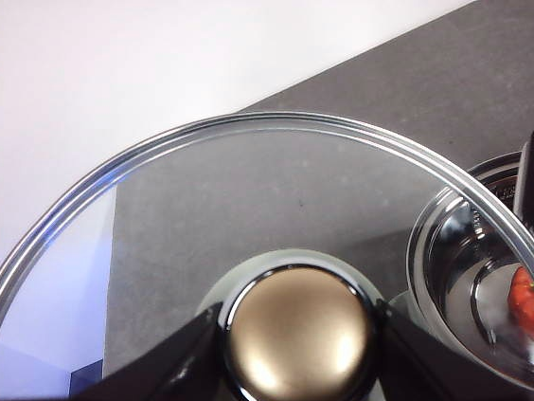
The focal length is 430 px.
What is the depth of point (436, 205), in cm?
41.4
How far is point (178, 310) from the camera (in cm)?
63.6
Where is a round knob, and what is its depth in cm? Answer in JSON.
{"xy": [301, 327], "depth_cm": 10.8}
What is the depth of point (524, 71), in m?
0.66
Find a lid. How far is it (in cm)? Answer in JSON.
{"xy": [217, 203], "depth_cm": 73.6}
